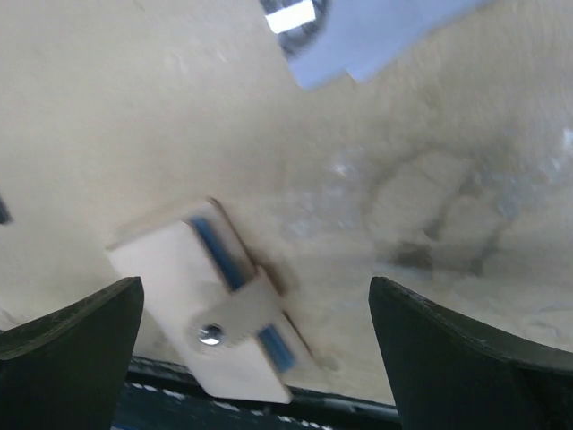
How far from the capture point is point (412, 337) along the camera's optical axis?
108 millimetres

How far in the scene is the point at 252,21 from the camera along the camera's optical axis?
0.137 meters

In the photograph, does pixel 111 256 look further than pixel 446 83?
Yes

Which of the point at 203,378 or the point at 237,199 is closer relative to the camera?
the point at 237,199

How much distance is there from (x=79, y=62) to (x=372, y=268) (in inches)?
6.30

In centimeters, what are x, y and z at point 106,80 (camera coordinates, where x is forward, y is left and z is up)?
(17.1, 8.2, 6.1)

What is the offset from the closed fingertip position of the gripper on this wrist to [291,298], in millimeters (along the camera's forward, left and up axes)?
(45, -14, -13)

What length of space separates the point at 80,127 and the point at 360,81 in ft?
0.463

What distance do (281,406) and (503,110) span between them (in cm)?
20.1

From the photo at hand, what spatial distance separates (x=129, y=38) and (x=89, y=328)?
0.393 ft

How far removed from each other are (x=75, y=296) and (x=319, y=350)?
0.182 m

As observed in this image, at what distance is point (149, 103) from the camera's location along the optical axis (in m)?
0.168

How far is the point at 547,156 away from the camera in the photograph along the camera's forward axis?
0.410 feet

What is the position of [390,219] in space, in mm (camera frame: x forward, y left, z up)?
(154, -40, -2)

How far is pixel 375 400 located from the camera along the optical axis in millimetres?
205

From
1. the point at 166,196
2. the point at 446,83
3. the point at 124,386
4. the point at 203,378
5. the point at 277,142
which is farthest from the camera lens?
the point at 124,386

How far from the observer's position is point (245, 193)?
0.173m

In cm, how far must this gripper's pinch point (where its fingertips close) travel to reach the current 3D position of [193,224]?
4.6

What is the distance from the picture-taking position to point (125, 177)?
195mm

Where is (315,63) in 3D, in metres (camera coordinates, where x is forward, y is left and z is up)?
(0.135, -0.010, 0.052)

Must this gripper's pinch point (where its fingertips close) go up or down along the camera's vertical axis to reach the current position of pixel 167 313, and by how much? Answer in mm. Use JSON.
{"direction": "down", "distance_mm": 24}

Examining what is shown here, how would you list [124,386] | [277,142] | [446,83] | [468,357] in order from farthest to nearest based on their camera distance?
[124,386] → [277,142] → [446,83] → [468,357]

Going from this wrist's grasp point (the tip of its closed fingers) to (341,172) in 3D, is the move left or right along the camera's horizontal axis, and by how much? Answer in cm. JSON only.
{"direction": "right", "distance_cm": 3.3}

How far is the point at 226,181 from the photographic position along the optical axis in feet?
0.568

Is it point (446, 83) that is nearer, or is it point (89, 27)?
point (446, 83)

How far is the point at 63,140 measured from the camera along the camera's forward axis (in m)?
0.199
